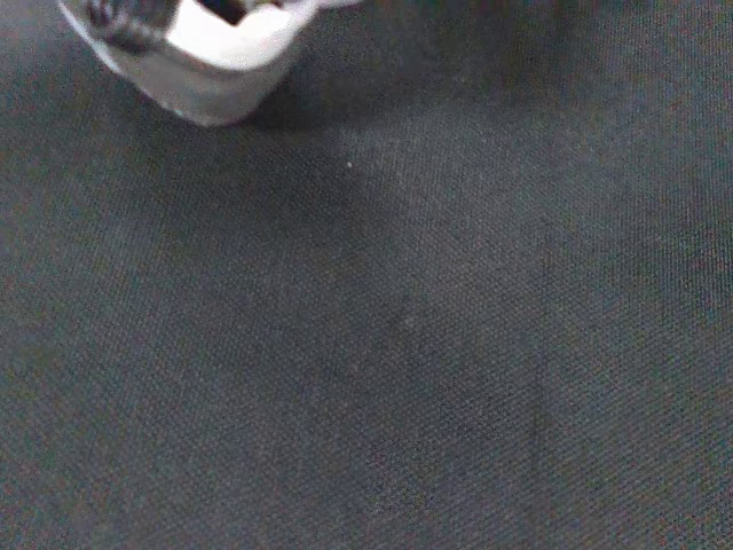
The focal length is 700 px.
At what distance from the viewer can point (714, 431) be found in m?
0.110

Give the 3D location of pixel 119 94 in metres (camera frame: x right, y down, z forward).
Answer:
(-0.043, -0.031, 0.120)

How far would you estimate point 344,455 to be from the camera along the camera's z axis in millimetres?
103

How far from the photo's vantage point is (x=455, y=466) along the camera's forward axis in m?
0.104

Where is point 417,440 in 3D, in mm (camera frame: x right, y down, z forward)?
(7, 25, 104)

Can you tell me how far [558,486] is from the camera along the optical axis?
10.4cm

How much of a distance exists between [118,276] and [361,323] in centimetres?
3.8

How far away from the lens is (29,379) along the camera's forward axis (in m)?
0.102

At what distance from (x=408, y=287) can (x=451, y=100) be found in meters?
0.038

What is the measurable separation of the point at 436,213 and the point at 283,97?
3.4cm

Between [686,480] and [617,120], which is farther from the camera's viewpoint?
[617,120]

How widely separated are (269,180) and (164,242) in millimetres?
20

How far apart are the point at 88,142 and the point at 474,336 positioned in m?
0.071

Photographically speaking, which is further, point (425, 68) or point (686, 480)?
point (425, 68)

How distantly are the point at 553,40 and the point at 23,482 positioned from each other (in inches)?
4.60

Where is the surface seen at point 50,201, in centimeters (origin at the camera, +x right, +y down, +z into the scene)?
(-5.1, -1.2, 11.2)

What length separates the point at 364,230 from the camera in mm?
116

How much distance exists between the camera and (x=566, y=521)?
103 mm

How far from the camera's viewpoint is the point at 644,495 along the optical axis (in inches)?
4.16

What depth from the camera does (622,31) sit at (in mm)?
138

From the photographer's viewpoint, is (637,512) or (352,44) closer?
(637,512)
